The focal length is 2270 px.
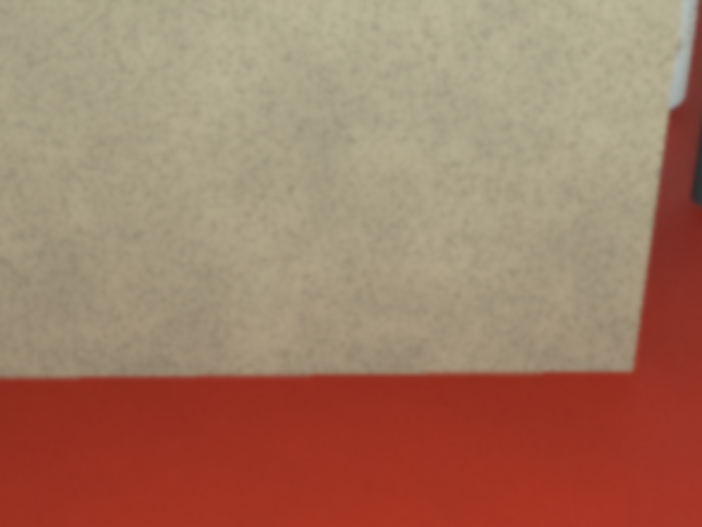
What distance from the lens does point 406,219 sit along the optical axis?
3.144ft

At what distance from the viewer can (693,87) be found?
123.3cm

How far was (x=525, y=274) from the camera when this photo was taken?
979 mm

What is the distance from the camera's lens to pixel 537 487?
0.941 m

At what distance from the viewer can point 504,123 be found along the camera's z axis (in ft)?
3.070

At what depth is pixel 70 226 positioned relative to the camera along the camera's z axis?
948 millimetres

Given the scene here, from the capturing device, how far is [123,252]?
95.7cm
